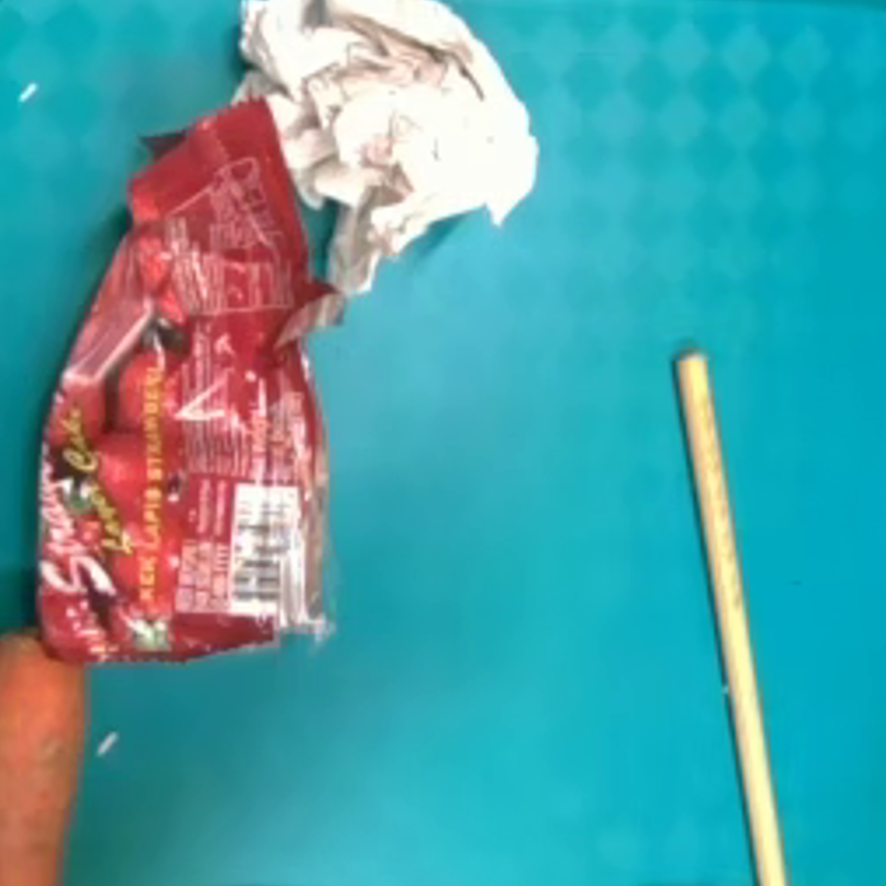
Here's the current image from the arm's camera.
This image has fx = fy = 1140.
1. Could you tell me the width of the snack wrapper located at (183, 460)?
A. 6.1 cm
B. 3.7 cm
A
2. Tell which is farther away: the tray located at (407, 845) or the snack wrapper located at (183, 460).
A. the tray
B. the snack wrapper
A
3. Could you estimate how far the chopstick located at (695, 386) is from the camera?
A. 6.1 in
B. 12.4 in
B
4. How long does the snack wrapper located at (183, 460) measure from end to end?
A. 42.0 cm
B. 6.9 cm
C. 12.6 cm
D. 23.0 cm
C
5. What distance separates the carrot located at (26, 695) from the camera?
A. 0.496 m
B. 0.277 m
B
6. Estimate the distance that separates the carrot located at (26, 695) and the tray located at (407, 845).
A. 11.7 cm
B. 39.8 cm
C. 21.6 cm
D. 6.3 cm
A
